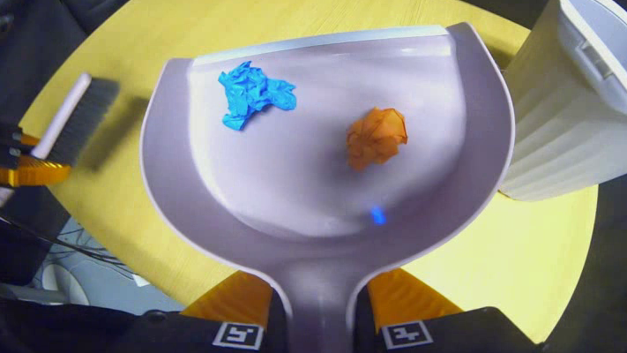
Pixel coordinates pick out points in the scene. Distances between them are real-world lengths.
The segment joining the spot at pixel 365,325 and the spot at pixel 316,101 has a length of 0.140 metres.
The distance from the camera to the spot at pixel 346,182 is 0.160 metres.
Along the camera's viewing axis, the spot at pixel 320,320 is 0.099 metres out.
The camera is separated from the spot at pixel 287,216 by 0.159 metres.
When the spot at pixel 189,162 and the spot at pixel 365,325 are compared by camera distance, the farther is the spot at pixel 189,162.
